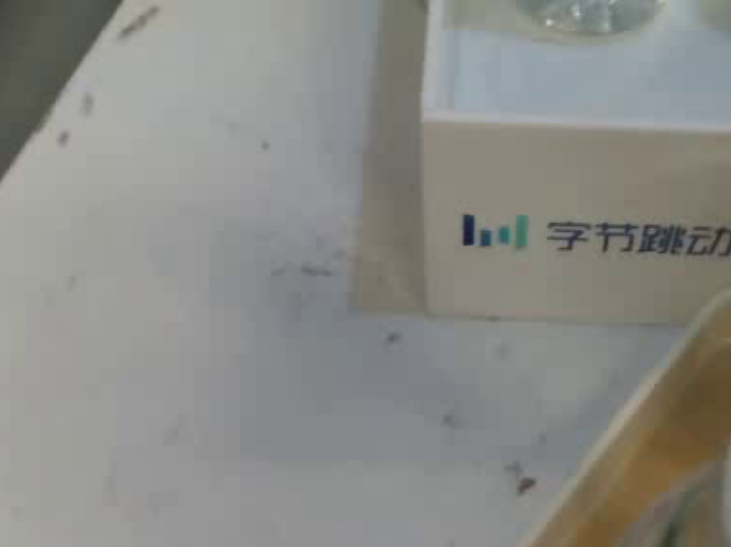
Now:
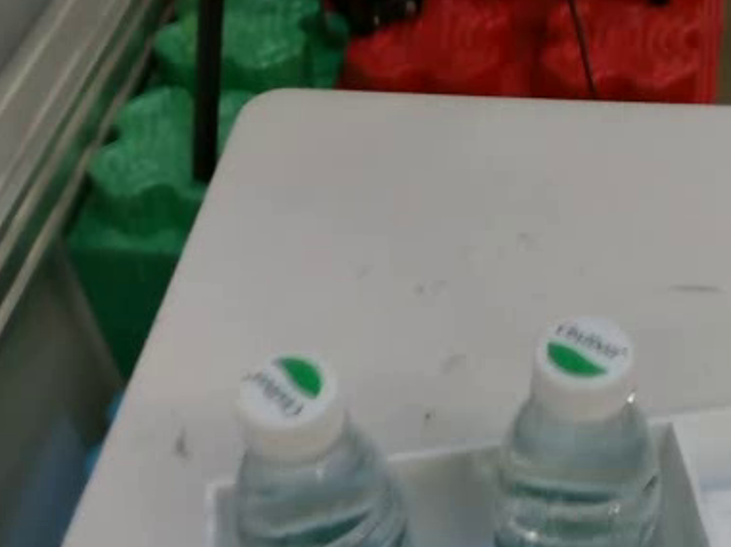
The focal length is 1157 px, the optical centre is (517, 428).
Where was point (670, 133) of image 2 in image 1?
out of view
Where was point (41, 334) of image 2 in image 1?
out of view
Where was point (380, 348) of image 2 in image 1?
out of view
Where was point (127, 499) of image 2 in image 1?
out of view
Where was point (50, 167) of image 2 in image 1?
out of view
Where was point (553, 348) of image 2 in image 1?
out of view
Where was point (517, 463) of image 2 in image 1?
out of view
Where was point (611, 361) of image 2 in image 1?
out of view
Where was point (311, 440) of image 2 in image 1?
out of view
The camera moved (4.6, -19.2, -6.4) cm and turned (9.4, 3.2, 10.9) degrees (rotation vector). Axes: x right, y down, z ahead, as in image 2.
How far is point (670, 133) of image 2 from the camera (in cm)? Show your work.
Match in image 1: out of view, so can't triangulate
Estimated depth: about 73.1 cm
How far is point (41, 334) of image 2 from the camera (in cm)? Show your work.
Match in image 1: out of view, so can't triangulate
Estimated depth: about 93.5 cm
